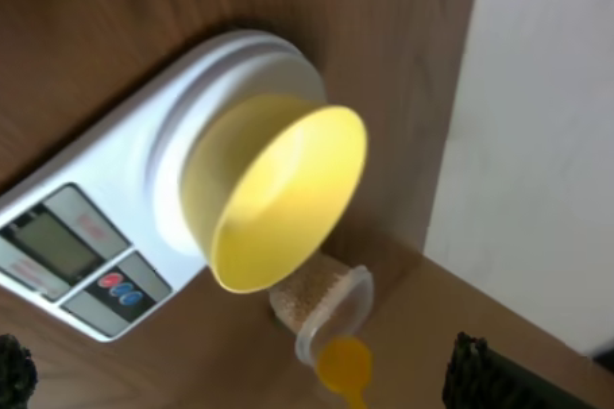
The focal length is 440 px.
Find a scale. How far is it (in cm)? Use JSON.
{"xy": [81, 239], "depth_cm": 23.4}
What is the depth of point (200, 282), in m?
0.39
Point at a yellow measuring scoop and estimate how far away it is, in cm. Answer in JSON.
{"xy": [344, 361], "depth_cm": 50.2}
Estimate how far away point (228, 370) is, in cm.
55.3
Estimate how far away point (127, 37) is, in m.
0.21
